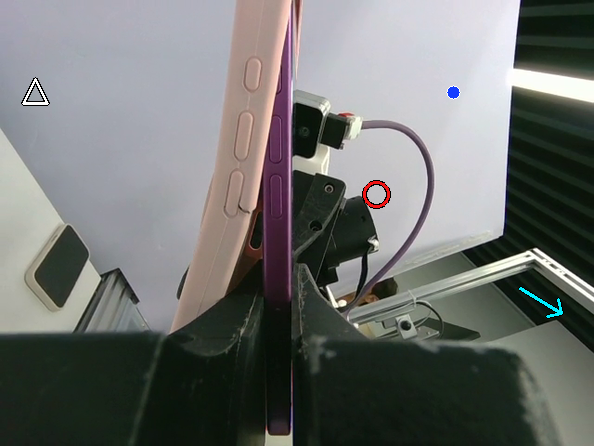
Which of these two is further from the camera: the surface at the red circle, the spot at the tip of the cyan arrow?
The spot at the tip of the cyan arrow

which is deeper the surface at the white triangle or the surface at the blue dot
The surface at the blue dot

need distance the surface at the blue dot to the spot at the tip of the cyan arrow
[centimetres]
254.2 cm

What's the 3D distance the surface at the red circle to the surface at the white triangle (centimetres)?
66.2 cm

